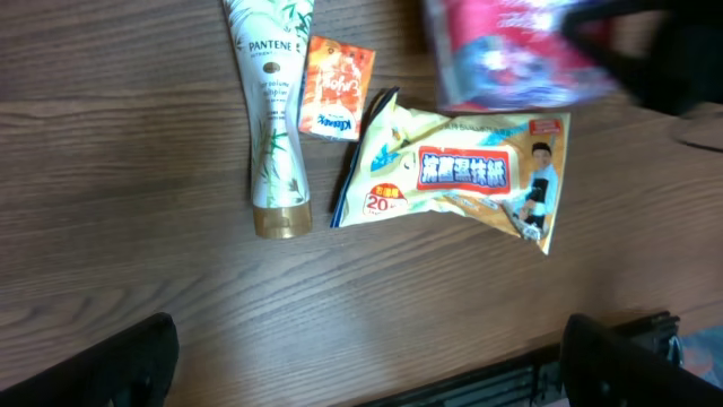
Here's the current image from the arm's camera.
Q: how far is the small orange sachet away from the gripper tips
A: Approximately 244 mm
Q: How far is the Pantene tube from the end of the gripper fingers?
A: Approximately 240 mm
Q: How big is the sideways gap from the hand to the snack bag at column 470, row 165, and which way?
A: 97 mm to the right
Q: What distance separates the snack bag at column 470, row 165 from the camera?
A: Approximately 330 mm
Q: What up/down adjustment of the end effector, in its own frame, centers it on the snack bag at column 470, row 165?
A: 42 mm down
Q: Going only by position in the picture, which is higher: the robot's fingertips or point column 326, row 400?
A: The robot's fingertips
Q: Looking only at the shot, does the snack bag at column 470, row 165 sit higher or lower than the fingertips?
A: Higher
